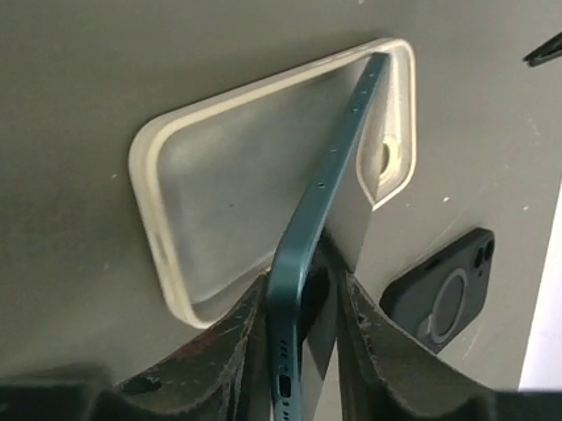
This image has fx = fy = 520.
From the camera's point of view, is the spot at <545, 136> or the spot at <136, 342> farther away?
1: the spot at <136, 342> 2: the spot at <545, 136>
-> 2: the spot at <545, 136>
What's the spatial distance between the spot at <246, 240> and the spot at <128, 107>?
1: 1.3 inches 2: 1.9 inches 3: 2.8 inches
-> 3: 2.8 inches
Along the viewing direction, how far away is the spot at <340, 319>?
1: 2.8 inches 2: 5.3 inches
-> 2: 5.3 inches
